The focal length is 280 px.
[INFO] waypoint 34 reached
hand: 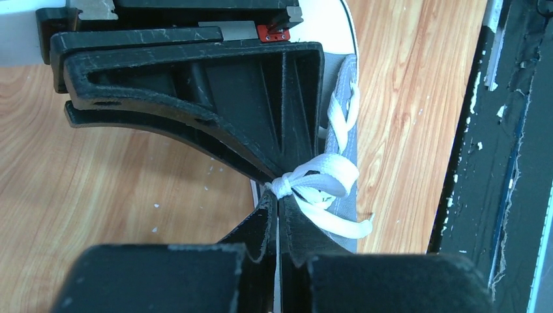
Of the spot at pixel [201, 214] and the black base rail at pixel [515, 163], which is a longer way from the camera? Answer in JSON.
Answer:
{"answer": "black base rail at pixel [515, 163]"}
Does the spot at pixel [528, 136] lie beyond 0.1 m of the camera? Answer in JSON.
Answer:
{"answer": true}
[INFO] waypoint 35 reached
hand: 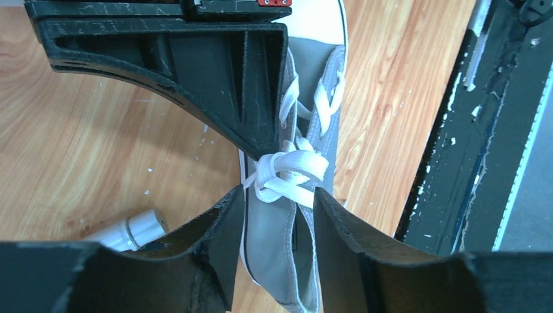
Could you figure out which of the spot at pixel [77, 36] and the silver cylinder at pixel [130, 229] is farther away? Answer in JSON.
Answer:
{"answer": "silver cylinder at pixel [130, 229]"}
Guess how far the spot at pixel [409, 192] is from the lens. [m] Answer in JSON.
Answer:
{"answer_m": 0.291}
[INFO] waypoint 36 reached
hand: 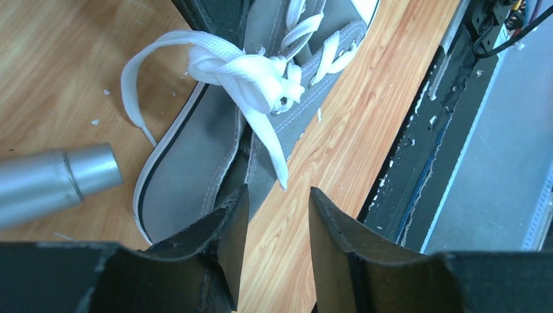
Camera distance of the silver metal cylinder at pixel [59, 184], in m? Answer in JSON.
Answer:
{"answer_m": 0.134}
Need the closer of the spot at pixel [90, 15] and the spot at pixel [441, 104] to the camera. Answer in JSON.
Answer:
{"answer": "spot at pixel [90, 15]"}
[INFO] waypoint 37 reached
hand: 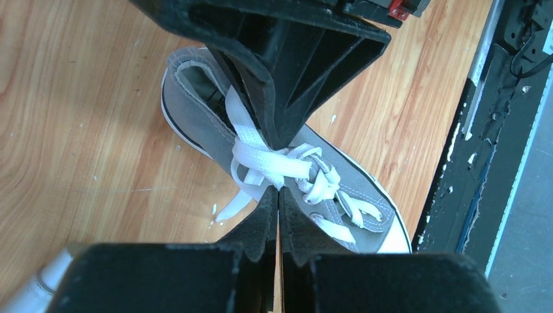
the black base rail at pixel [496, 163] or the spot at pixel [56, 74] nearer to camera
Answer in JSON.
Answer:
{"answer": "spot at pixel [56, 74]"}
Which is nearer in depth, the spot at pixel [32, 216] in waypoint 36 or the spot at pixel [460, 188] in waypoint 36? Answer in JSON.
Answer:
{"answer": "spot at pixel [32, 216] in waypoint 36"}
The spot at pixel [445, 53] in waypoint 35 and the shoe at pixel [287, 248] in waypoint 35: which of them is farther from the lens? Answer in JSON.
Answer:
{"answer": "spot at pixel [445, 53] in waypoint 35"}
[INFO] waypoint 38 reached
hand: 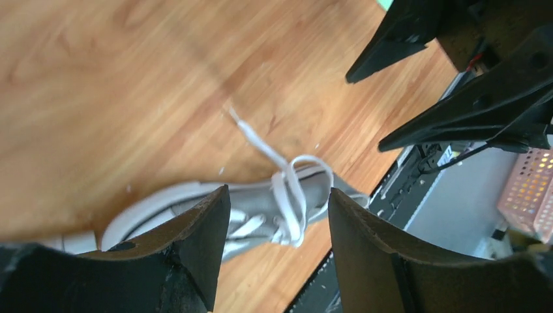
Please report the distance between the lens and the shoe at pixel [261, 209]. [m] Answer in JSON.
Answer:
{"answer_m": 0.256}
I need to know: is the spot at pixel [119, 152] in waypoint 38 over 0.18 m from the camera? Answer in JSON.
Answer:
{"answer": true}
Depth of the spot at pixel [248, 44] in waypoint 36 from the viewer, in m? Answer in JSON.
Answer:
{"answer_m": 0.170}
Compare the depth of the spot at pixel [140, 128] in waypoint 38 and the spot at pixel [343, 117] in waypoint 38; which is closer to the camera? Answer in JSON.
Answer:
{"answer": "spot at pixel [140, 128] in waypoint 38"}
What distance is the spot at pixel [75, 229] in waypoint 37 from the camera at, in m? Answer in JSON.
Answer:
{"answer_m": 0.187}
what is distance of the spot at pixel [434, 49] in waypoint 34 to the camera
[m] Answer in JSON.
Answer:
{"answer_m": 0.264}
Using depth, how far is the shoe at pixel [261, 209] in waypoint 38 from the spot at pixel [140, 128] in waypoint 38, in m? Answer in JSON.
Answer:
{"answer_m": 0.126}
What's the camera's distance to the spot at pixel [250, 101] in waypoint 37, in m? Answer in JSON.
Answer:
{"answer_m": 0.133}
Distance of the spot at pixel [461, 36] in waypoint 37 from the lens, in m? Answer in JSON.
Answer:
{"answer_m": 0.287}
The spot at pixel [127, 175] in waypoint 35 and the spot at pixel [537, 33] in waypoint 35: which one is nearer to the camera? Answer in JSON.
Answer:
{"answer": "spot at pixel [127, 175] in waypoint 35"}
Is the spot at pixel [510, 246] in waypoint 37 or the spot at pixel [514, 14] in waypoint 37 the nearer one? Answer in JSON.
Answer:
{"answer": "spot at pixel [514, 14] in waypoint 37"}
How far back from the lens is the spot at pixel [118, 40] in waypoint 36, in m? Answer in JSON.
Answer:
{"answer_m": 0.162}
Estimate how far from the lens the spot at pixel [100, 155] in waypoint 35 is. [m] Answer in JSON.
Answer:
{"answer_m": 0.215}
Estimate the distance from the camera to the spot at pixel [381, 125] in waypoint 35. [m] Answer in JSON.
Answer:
{"answer_m": 0.276}
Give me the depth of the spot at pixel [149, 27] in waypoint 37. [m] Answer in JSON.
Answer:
{"answer_m": 0.188}
